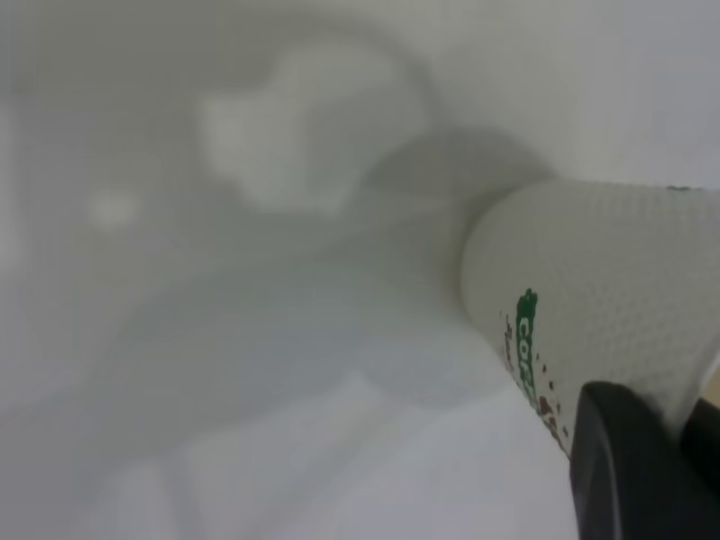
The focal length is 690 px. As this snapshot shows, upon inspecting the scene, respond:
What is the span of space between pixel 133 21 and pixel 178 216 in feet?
0.17

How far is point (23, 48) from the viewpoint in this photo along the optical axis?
17.8 cm

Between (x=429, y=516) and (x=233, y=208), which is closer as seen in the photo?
(x=233, y=208)

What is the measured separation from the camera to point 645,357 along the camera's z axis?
12.1 cm

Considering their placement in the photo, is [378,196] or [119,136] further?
[378,196]

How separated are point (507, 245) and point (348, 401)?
7.8 centimetres

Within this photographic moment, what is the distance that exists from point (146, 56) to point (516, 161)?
0.397ft

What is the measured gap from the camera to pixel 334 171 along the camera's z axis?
0.697 ft

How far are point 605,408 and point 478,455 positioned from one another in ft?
0.48

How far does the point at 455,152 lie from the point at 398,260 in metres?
0.04

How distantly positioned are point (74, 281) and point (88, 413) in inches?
1.55

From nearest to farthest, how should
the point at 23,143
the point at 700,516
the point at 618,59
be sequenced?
the point at 700,516
the point at 23,143
the point at 618,59

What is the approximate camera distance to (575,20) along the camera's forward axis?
23.0 centimetres

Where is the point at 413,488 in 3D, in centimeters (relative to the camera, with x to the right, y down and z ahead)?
(1.6, 7.6, 24.8)

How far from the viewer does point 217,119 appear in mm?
198

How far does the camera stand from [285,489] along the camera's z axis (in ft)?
0.75

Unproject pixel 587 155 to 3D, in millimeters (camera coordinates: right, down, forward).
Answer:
(77, -43, 243)

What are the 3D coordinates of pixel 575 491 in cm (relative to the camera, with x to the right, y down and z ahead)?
(3.6, 3.7, 12.1)

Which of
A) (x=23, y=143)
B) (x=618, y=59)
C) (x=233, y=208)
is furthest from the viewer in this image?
(x=618, y=59)

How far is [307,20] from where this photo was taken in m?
0.20

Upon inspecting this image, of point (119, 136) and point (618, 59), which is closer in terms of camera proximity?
point (119, 136)

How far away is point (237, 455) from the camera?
0.726 ft

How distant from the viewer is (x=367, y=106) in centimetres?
21.2
